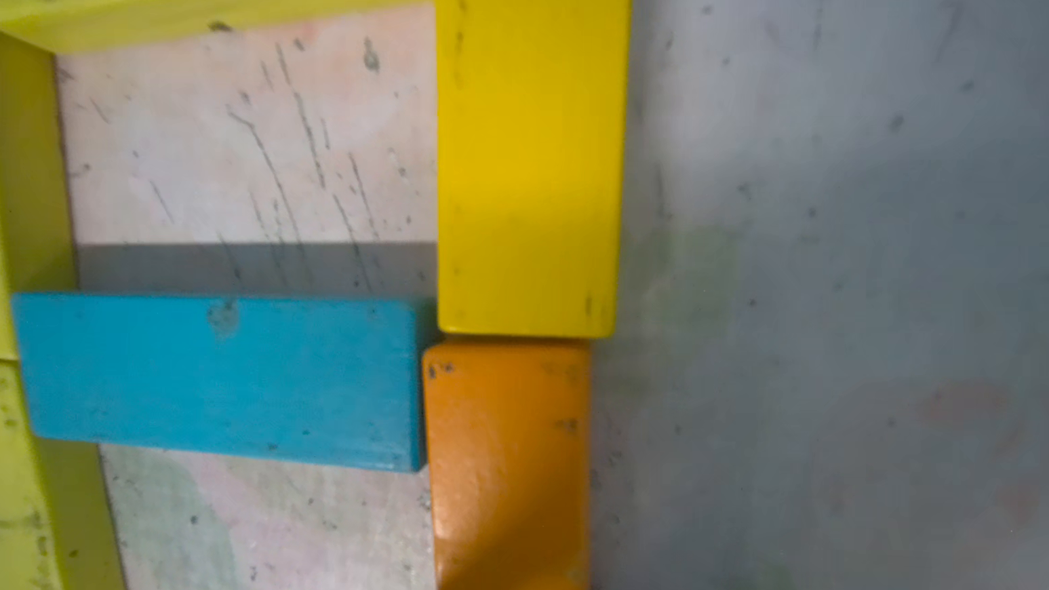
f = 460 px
Need depth of the teal block at 273,378 from the camera.
(A) 9 centimetres (B) 5 centimetres
=> A
Quick one: the orange plank at 508,392 or the yellow block at 29,500, which is farther out from the camera?
(A) the yellow block (B) the orange plank
=> A
With the gripper opened to 7 centimetres, will the teal block at 273,378 fit between the fingers?
(A) No (B) Yes
=> B
